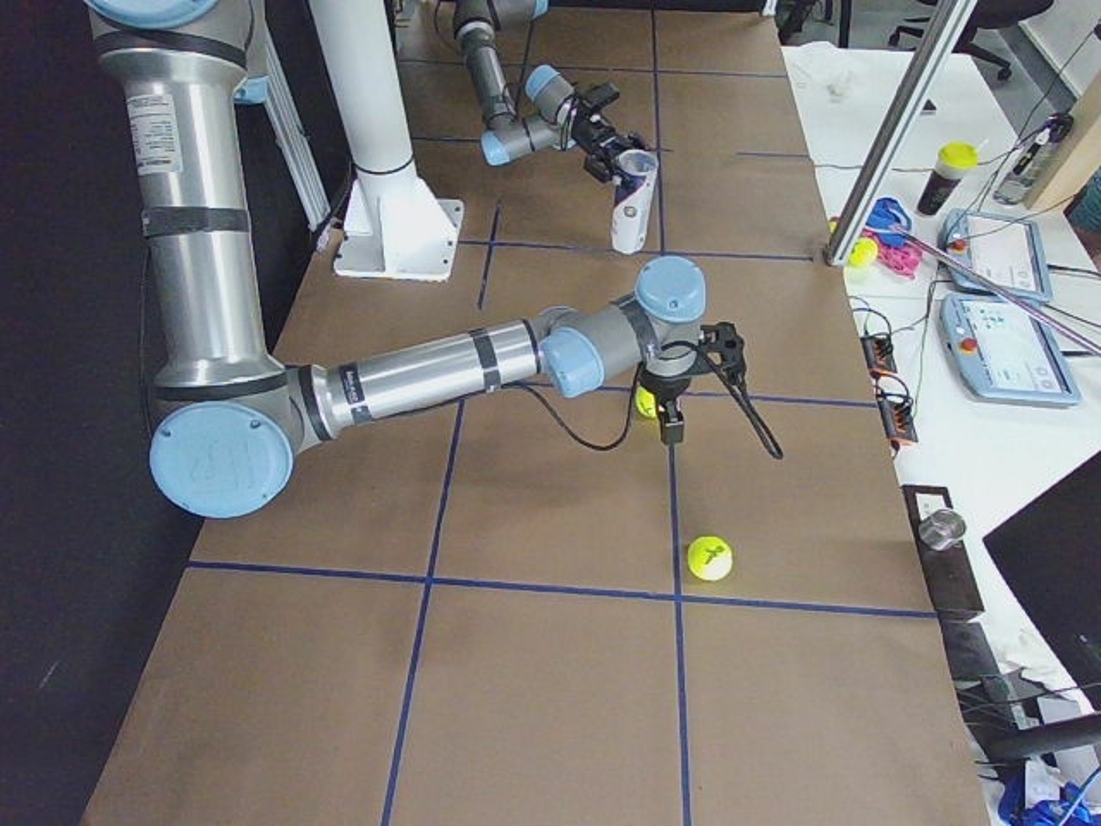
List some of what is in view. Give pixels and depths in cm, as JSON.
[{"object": "white pedestal column with base", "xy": [394, 228], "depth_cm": 137.2}, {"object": "dark bottle with yellow lid", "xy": [953, 159], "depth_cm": 156.0}, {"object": "black monitor", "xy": [1051, 548], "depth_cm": 87.8}, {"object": "pink and blue cloth pile", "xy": [890, 222], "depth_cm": 164.9}, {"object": "aluminium frame post", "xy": [945, 28], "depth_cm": 102.0}, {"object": "small metal cup", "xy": [940, 530], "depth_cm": 107.4}]
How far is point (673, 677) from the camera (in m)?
0.936
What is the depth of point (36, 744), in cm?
87.2
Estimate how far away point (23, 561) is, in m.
0.806
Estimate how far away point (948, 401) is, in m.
1.353
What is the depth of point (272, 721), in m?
0.907
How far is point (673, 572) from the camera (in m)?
1.032
